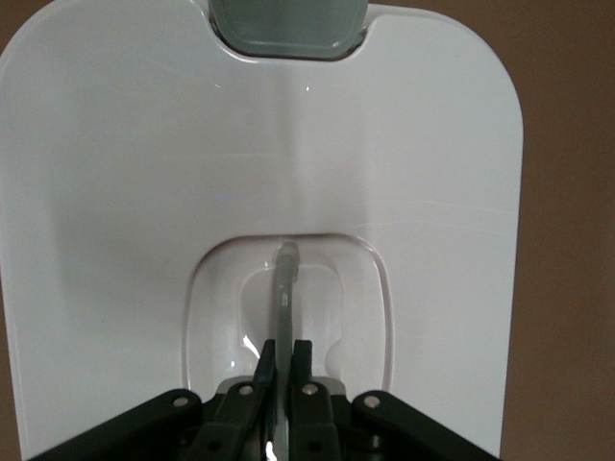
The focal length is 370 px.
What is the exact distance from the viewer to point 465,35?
184mm

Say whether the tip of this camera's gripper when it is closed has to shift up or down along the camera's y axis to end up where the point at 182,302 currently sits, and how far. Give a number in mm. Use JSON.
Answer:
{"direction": "up", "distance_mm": 28}

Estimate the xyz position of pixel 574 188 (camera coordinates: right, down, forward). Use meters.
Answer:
(0.264, -0.046, 0.370)

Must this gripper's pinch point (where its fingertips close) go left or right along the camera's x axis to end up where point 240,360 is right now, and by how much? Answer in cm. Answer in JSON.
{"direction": "left", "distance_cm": 2.6}

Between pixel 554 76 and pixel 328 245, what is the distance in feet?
1.010

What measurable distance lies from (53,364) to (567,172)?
0.439 metres

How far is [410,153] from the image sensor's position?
0.200 m

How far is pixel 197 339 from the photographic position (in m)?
0.189

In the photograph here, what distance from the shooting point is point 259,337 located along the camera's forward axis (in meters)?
0.190

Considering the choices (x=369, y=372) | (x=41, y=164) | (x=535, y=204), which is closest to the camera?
(x=41, y=164)

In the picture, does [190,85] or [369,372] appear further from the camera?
[369,372]

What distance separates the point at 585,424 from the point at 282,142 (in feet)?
1.557

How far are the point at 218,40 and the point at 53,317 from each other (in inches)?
5.96

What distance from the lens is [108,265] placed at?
17.6 cm

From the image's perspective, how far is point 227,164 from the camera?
189 mm

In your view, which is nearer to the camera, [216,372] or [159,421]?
[159,421]

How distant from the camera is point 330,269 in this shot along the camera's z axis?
203 mm

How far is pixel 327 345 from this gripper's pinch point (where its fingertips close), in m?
0.043

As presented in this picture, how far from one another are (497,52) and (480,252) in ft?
0.769

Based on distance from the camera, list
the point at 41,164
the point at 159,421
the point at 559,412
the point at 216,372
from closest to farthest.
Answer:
the point at 159,421 < the point at 41,164 < the point at 216,372 < the point at 559,412

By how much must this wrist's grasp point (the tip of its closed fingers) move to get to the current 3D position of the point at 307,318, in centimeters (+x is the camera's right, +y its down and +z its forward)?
(0.9, -1.8, 3.3)

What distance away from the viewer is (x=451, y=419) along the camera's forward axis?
8.48 inches

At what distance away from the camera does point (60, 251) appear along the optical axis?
0.169m

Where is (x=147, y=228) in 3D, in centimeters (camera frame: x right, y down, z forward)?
(-8.0, -0.3, 18.2)

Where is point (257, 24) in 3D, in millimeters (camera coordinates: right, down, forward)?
(-26, -101, 177)

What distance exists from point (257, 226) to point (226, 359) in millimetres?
70

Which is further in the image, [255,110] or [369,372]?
[369,372]
